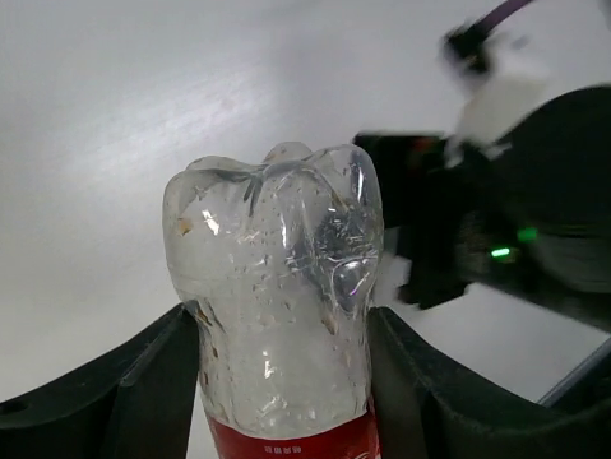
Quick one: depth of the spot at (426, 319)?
About 408 millimetres.
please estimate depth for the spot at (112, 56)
The depth is 345 millimetres.
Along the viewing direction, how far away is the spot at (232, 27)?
379 millimetres or so.
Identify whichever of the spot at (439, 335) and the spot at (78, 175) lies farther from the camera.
The spot at (439, 335) is more distant.
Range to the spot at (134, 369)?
93 millimetres.
